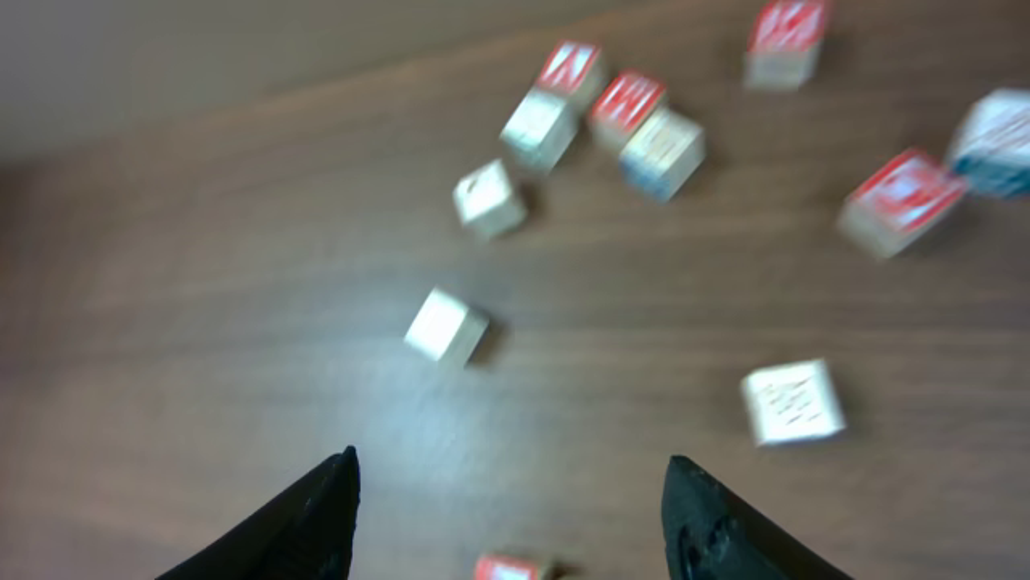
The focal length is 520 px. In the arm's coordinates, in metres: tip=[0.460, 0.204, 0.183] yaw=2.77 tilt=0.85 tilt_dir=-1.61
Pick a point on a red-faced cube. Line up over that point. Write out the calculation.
Red-faced cube: at (898, 203)
Going straight down, the gripper lands at: (643, 482)
Error right in the image: about 0.125 m
Error up in the image: about 0.115 m
Image right, in the arm's axes = (cos(yaw), sin(yaw)) = (cos(2.77), sin(2.77)) = (-0.932, 0.363)
Image up, in the arm's axes = (-sin(yaw), cos(yaw)) = (-0.363, -0.932)
Move = error right * image right + error up * image up = 0.125 * (-0.932, 0.363) + 0.115 * (-0.363, -0.932) = (-0.158, -0.062) m
New position = tip + move = (0.460, 0.204) + (-0.158, -0.062) = (0.302, 0.142) m
Length of the move = sqrt((-0.158)^2 + (-0.062)^2) = 0.170 m
Lined up already (within 0.02 m)? 0.170 >= 0.02, so no
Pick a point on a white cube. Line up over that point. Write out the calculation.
White cube: at (789, 392)
Going straight down, the gripper lands at: (643, 482)
Error right in the image: about 0.068 m
Error up in the image: about 0.036 m
Image right, in the arm's axes = (cos(yaw), sin(yaw)) = (cos(2.77), sin(2.77)) = (-0.932, 0.363)
Image up, in the arm's axes = (-sin(yaw), cos(yaw)) = (-0.363, -0.932)
Move = error right * image right + error up * image up = 0.068 * (-0.932, 0.363) + 0.036 * (-0.363, -0.932) = (-0.076, -0.009) m
New position = tip + move = (0.460, 0.204) + (-0.076, -0.009) = (0.384, 0.195) m
Length of the move = sqrt((-0.076)^2 + (-0.009)^2) = 0.077 m
Lined up already (within 0.02 m)? 0.077 >= 0.02, so no
